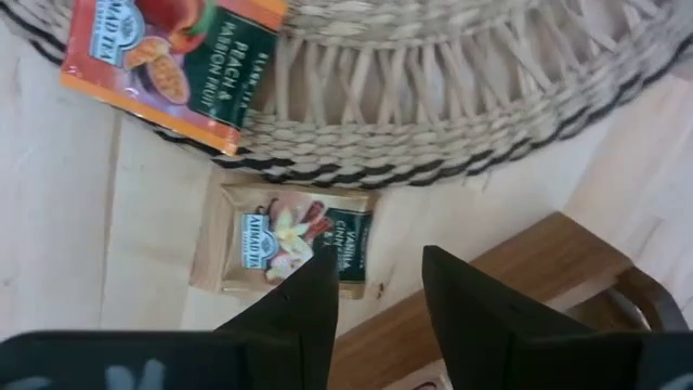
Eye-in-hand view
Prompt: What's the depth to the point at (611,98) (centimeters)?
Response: 15.4

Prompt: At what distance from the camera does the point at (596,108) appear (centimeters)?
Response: 15.6

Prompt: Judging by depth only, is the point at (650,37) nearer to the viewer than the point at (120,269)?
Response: yes

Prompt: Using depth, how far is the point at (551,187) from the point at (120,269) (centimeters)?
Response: 22.6

